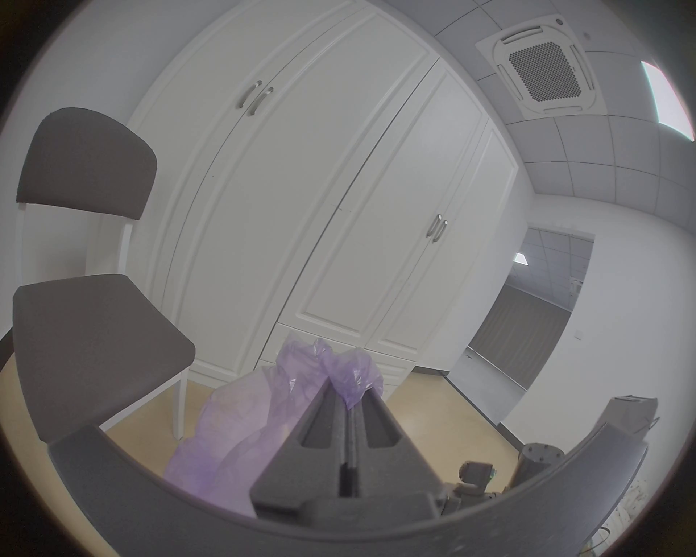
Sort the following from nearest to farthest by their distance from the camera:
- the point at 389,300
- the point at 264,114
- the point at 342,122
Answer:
1. the point at 264,114
2. the point at 342,122
3. the point at 389,300

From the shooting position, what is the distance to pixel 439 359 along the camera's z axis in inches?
80.32

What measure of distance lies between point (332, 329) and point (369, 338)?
17.9cm

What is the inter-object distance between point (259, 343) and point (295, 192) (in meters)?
0.54

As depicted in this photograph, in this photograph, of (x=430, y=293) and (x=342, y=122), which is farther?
(x=430, y=293)

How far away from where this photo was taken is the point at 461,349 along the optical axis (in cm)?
214.5

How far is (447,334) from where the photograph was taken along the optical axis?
1919mm

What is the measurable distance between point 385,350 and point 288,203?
2.441 feet

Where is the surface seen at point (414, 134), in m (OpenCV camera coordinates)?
(0.246, -0.536, 0.568)

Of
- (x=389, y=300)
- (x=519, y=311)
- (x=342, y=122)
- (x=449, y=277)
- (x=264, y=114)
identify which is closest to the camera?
(x=264, y=114)

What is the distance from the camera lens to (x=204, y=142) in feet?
1.25

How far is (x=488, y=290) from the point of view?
1.97m

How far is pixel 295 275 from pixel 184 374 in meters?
0.42

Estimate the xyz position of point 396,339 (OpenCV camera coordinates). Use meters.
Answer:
(0.232, 0.289, 0.859)

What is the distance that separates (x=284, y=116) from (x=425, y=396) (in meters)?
2.14

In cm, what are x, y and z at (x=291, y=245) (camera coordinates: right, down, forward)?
(-17.6, -10.6, 56.9)

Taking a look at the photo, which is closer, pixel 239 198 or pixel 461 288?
pixel 239 198

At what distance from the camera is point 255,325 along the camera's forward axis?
2.000 ft

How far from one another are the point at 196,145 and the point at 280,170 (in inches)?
10.71

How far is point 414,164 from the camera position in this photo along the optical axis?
60.6 cm

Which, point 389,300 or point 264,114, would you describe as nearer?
point 264,114

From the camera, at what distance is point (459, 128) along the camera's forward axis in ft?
2.00

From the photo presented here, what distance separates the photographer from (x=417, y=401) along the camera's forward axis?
1.38 metres
